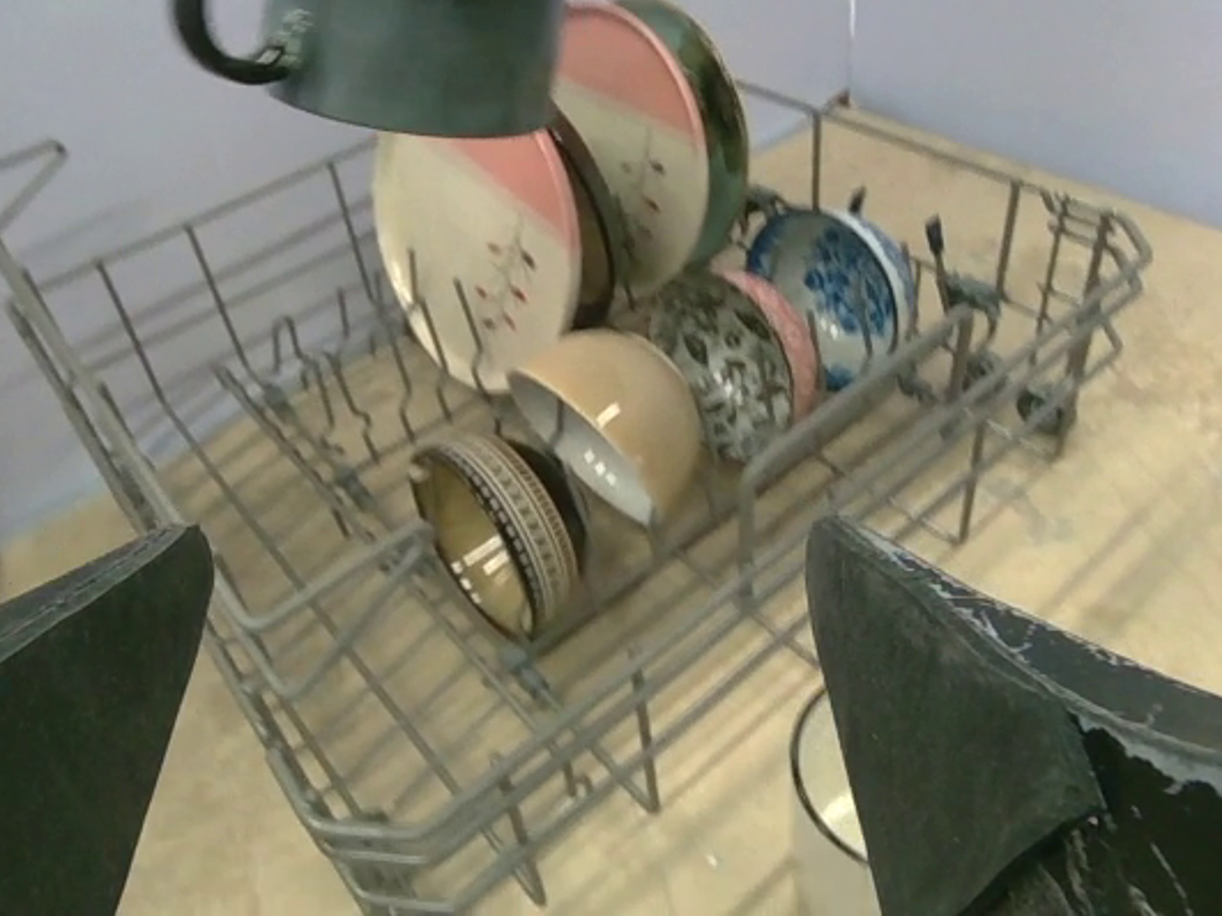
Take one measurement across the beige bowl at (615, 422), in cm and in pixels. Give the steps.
Real size ≈ 10.2 cm
Opposite edges: (554, 343), (687, 490)
Size in pixels = √((687 - 554)² + (490 - 343)²) = 198 px
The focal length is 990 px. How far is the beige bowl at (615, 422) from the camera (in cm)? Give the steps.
Distance from the camera = focal length · real size / size in pixels = 990 · 10.2 / 198 = 51.0 cm
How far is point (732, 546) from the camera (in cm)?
57.9
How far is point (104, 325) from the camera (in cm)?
68.6
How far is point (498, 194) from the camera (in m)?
0.607
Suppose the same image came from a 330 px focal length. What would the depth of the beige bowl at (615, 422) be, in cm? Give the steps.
Distance from the camera = focal length · real size / size in pixels = 330 · 10.2 / 198 = 17.0 cm
